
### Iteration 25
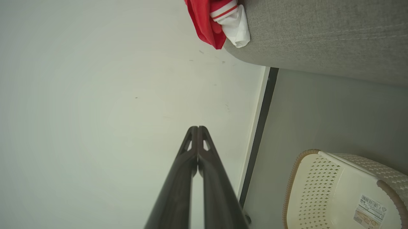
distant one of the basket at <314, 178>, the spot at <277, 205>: spot at <277, 205>
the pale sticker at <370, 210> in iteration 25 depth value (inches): 14.0

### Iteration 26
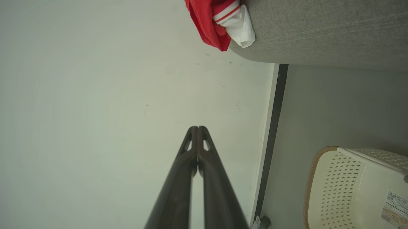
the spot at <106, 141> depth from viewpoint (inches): 25.9
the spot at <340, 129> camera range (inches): 17.5
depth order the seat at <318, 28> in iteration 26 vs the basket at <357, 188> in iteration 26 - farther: basket

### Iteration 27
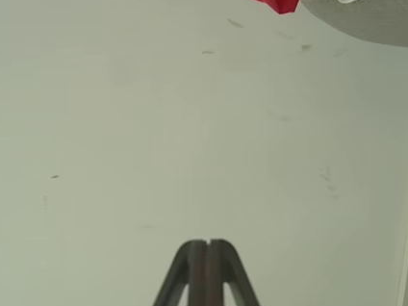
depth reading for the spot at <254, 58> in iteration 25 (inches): 13.4
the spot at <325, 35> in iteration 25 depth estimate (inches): 5.8
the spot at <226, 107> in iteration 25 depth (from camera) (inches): 26.6
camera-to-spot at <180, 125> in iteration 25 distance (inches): 26.9
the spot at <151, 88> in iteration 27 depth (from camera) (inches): 24.3
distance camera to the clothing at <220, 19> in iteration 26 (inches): 10.0
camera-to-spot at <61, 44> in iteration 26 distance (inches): 19.3
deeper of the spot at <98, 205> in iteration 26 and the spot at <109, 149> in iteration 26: spot at <98, 205> in iteration 26
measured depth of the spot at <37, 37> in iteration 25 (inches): 18.0
